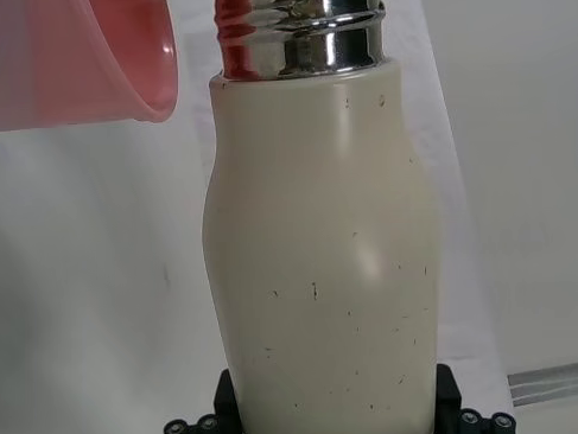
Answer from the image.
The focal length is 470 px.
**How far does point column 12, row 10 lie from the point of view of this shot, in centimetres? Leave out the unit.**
9.0

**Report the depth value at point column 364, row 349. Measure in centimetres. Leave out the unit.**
12.7

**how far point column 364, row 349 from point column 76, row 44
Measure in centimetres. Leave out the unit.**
9.9

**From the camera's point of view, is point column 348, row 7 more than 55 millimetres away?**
yes

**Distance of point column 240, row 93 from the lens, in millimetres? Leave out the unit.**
112

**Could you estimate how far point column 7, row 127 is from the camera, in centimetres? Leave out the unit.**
11.6

